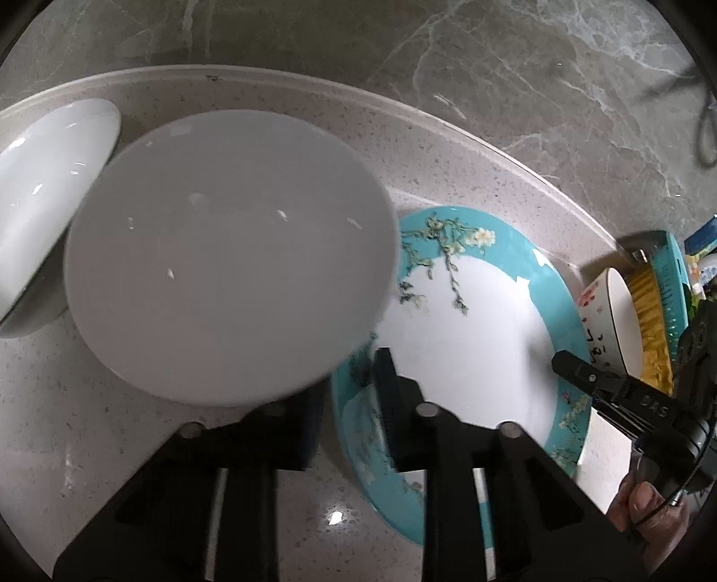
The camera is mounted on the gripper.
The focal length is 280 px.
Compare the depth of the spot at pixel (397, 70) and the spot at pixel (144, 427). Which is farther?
The spot at pixel (397, 70)

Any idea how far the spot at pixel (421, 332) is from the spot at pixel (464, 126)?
Roughly 13.7 cm

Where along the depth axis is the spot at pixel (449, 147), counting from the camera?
Roughly 15.9 cm

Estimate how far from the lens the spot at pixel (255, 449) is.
Roughly 6.1 cm

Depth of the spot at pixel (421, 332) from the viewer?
Roughly 14.8 cm

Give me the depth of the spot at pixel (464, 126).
Roughly 15.1 cm

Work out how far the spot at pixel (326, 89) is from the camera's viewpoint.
Roughly 13.2 cm

